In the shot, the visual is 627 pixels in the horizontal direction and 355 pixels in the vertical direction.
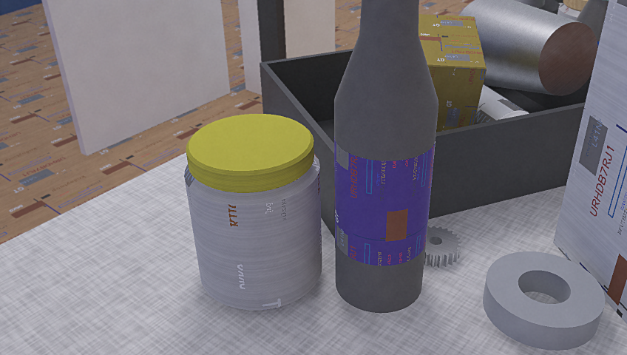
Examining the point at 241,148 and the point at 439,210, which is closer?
the point at 241,148

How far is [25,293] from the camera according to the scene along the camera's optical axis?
41.8cm

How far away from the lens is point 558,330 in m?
0.354

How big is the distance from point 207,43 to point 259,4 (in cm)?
35.5

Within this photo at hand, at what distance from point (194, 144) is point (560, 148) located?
0.996ft

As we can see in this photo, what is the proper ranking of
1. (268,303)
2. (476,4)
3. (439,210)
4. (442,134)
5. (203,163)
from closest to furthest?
(203,163), (268,303), (442,134), (439,210), (476,4)

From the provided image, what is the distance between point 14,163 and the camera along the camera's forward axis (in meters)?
2.203

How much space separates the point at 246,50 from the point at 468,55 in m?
2.228

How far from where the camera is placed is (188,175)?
37.2 centimetres

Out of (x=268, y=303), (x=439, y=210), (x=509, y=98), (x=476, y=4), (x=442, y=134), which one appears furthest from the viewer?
(x=509, y=98)

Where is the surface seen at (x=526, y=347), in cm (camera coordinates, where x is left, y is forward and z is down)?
(-12.9, 36.5, 10.4)

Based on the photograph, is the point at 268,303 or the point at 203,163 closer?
the point at 203,163

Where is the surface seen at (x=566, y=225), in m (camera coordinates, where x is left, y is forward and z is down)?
(-0.181, 0.431, 0.034)

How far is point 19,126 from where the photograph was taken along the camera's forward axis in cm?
246.7

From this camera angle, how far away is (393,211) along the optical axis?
0.351 m

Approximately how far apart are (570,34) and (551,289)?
0.226 metres

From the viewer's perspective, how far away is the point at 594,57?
518 mm

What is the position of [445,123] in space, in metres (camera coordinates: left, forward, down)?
(-0.108, 0.491, -0.045)

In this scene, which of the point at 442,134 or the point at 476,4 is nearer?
the point at 442,134

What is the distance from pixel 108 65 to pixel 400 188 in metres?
2.039

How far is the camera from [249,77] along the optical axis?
2.670 metres

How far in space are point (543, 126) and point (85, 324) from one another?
1.207 ft

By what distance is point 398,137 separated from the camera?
32.6 cm
